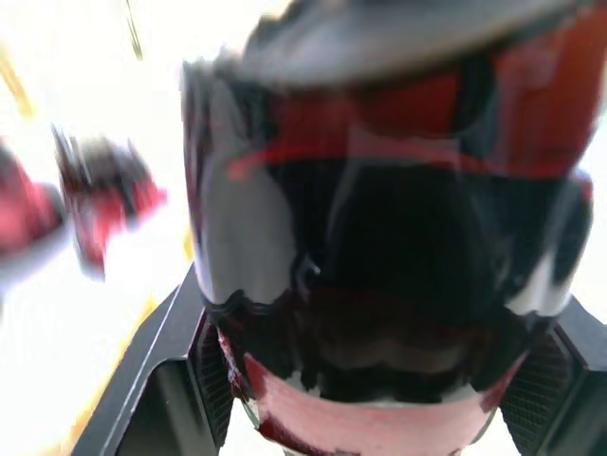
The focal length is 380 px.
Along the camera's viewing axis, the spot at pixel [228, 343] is 0.06m out.
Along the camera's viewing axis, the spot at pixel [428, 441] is 0.06m out.
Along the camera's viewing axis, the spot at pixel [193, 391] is 0.06m out.
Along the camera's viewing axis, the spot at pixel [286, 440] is 0.07m out.
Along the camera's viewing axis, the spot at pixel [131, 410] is 0.05m out.
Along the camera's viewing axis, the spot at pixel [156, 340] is 0.06m out.
